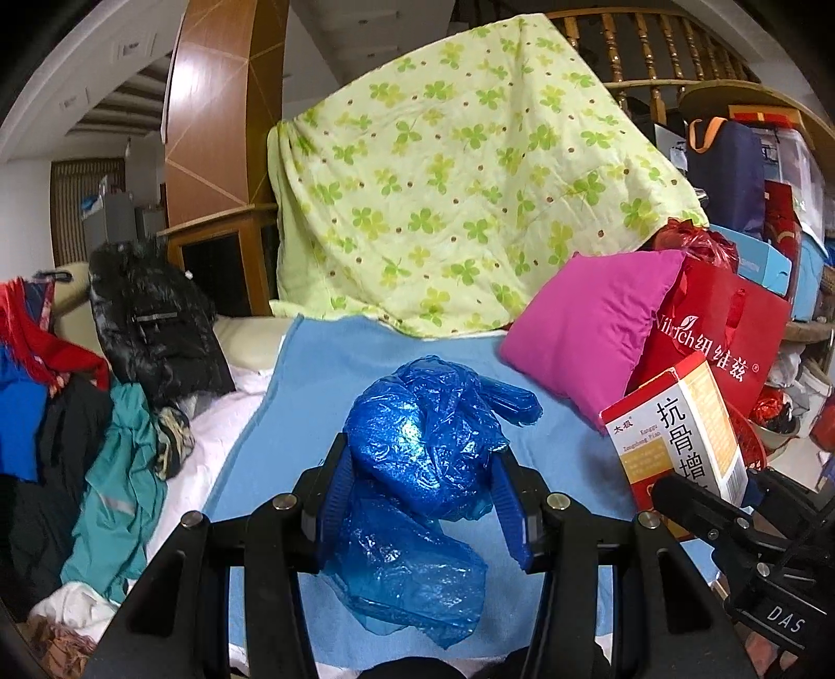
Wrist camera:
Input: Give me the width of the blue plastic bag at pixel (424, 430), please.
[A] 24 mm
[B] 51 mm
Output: B
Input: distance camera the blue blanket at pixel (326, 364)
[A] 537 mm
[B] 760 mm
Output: B
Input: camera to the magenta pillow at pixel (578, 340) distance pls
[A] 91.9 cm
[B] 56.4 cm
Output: B
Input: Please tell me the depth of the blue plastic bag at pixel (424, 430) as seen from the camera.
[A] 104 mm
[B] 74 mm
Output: A
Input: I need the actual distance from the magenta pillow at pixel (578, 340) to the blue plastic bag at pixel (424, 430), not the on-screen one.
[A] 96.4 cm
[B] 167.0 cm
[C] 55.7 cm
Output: C
